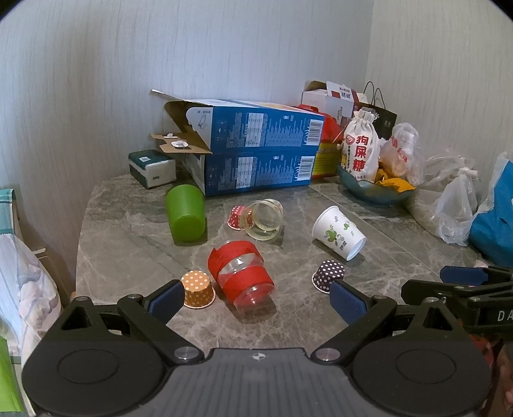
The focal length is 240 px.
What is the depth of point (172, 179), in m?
0.577
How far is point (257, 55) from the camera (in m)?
0.632
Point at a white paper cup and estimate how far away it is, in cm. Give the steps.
Position in the image: (333, 229)
Endpoints: (327, 246), (351, 222)
Size in pixels = sqrt((351 - 327)^2 + (246 - 222)^2) = 34 px
Actual size: about 5.8 cm
Depth = focal length * actual size / size in pixels = 240 * 5.8 / 34 = 40.9 cm
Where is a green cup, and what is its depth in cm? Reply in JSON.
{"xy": [184, 200], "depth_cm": 38.4}
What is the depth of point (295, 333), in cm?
26.6
